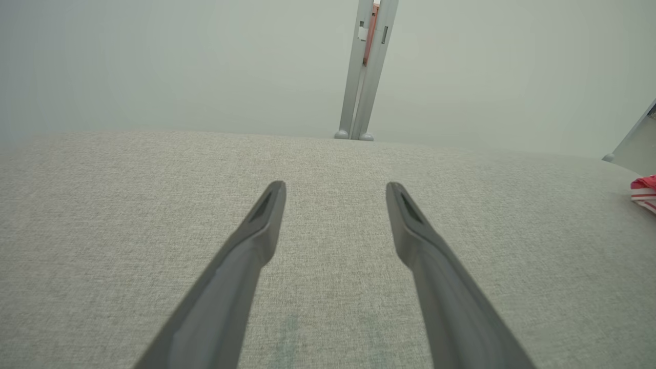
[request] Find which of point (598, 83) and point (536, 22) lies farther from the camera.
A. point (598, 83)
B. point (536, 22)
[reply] A.
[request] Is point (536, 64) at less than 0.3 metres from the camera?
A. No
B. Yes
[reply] A.
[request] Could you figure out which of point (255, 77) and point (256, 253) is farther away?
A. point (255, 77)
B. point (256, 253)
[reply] A.
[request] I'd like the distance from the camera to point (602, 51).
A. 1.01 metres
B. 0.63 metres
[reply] B.
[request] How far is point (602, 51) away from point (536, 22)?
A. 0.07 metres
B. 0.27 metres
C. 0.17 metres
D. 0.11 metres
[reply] B.
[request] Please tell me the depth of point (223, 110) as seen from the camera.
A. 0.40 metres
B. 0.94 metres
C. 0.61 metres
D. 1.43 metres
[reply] C.
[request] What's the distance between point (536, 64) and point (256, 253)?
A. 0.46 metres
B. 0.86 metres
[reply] B.
